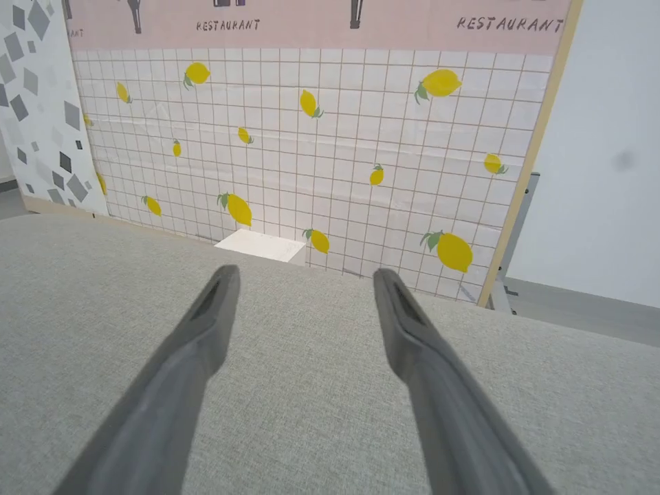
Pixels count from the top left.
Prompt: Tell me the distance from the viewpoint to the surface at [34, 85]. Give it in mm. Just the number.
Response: 1046

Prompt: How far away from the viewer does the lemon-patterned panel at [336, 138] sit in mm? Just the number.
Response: 813

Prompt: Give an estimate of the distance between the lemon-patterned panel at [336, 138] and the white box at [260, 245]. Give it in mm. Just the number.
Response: 347

